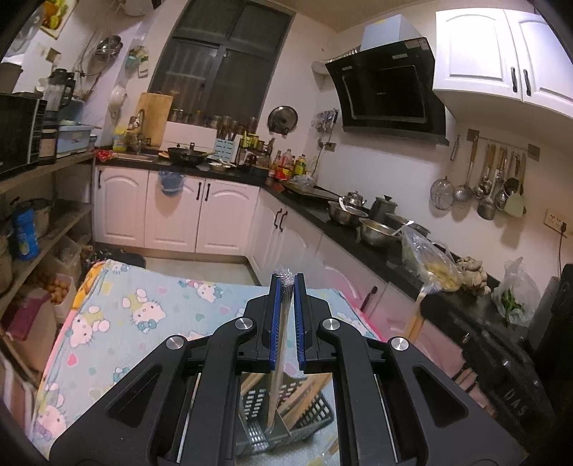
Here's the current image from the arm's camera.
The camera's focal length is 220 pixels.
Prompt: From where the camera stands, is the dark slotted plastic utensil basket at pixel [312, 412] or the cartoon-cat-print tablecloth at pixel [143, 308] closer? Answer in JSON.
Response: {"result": "dark slotted plastic utensil basket"}

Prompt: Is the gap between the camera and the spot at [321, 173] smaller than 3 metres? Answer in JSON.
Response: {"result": true}

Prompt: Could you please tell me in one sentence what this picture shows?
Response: A black robotic gripper is working over a table with a cartoon-print cloth and a dark utensil holder, in a kitchen with white cabinets and dark countertops.

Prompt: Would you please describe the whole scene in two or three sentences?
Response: The photo shows a kitchen with white cabinets, a dark L-shaped countertop holding pots and bottles, a black range hood, and utensils hanging on the right wall. In the foreground, a table covered with a light blue, cartoon-print cloth holds a dark slotted container with long, thin wooden-looking items in and around it. Black gripper parts reach in from the bottom and right, and shelves with various household items stand on the left.

